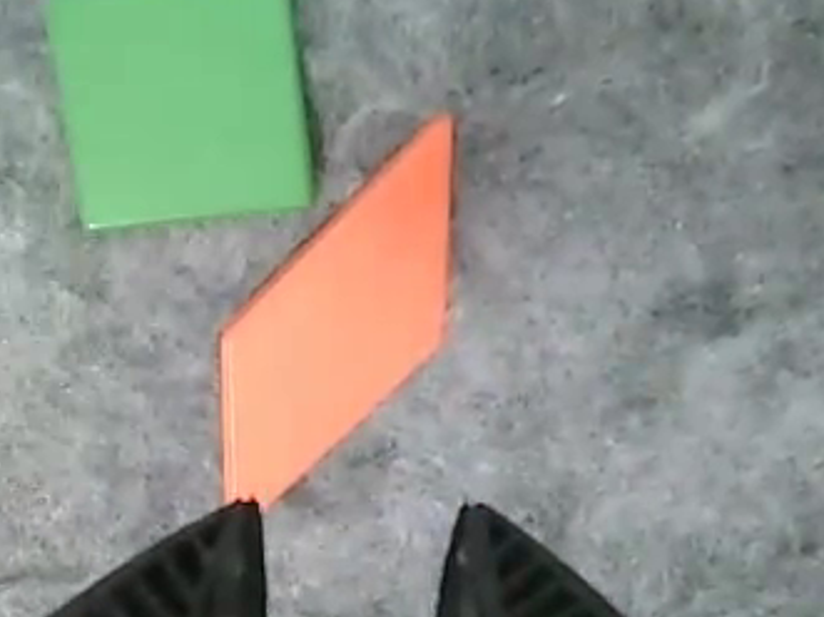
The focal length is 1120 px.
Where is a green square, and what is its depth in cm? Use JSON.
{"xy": [175, 63], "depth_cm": 16.5}
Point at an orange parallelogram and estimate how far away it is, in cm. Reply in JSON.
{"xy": [342, 324], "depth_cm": 17.4}
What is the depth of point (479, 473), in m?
0.19
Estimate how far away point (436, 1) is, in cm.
17.0
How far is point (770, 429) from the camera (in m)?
0.18
